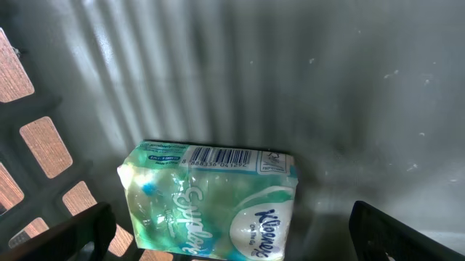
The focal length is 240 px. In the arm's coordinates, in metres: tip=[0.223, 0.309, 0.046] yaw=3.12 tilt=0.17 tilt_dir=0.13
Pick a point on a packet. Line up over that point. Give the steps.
Packet: at (211, 193)
Going straight down, the gripper lands at: (230, 214)
Gap right in the image ≈ -0.008 m
Gap up in the image ≈ 0.009 m
Image right, in the arm's axes = (cos(yaw), sin(yaw)) = (cos(3.12), sin(3.12)) = (-1.000, 0.022)
Image up, in the arm's axes = (-sin(yaw), cos(yaw)) = (-0.022, -1.000)
Move = gap right × image right + gap up × image up = -0.008 × (-1.000, 0.022) + 0.009 × (-0.022, -1.000) = (0.008, -0.009) m
Target = tip + move = (0.223, 0.309) + (0.008, -0.009) = (0.231, 0.300) m
Length of the move = √(0.008² + (-0.009)²) = 0.012 m
Lined up to begin with (within 0.02 m)? 0.012 < 0.02, so yes
